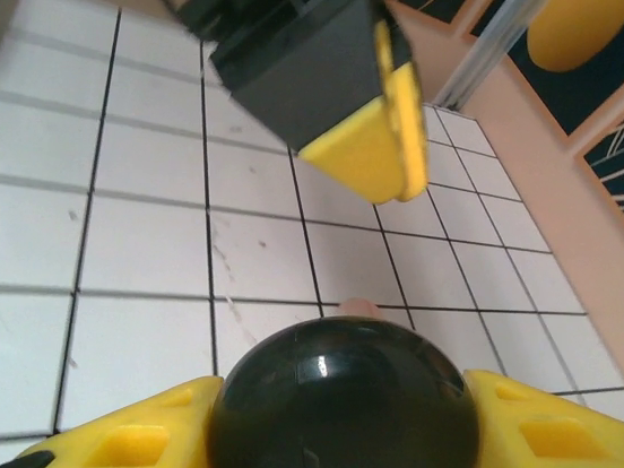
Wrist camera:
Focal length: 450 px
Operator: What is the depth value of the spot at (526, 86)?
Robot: 71.8 cm
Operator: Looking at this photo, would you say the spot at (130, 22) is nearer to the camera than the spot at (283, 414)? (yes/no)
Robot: no
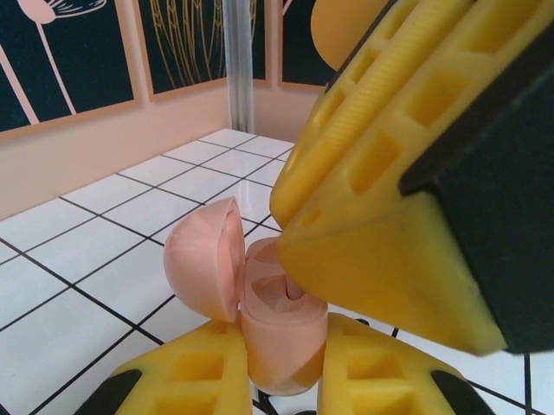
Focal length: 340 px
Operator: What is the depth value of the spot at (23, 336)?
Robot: 29.7 cm
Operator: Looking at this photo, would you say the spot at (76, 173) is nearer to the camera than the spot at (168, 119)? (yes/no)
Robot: yes
